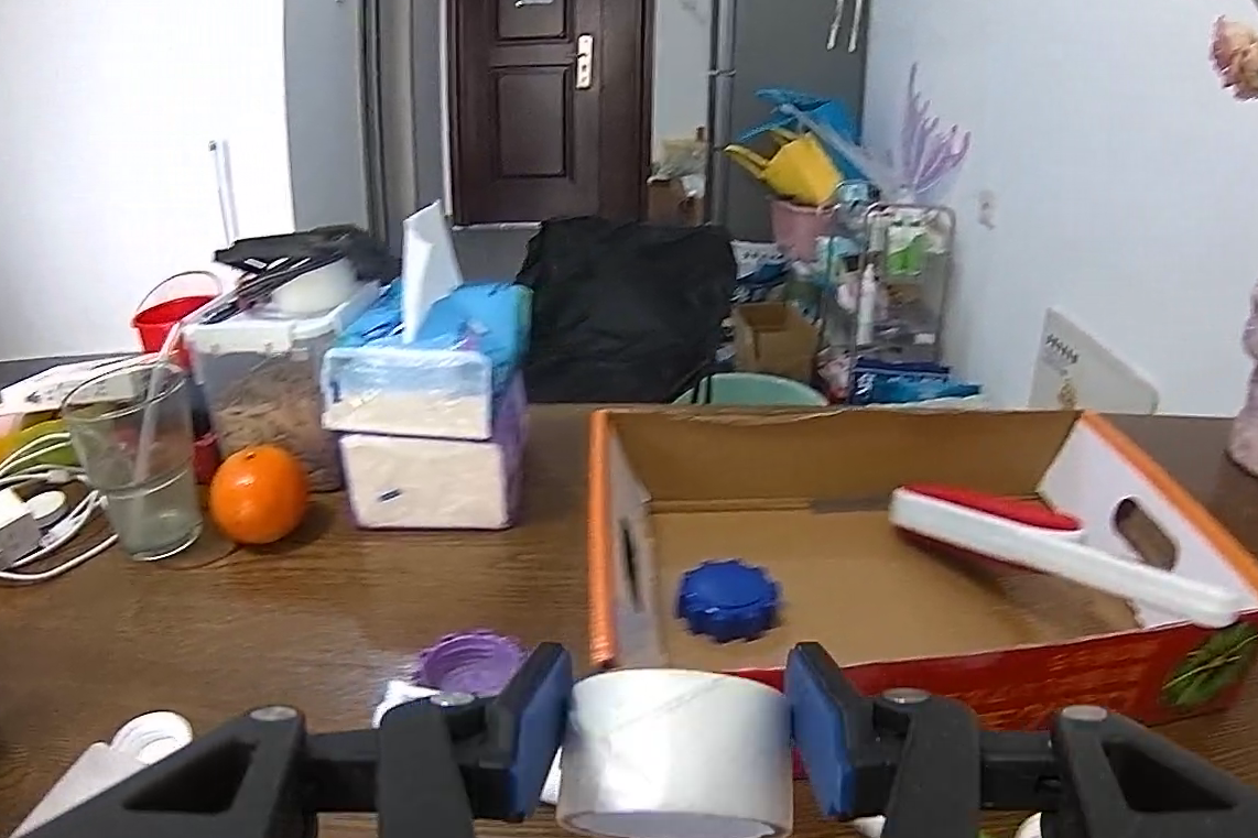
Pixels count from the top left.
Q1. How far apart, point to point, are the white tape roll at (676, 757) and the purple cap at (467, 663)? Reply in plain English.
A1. About 0.275 m apart.

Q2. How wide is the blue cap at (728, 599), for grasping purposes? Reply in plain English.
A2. I'd put it at 0.054 m.

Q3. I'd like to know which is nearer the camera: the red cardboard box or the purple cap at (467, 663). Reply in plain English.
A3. The red cardboard box, I think.

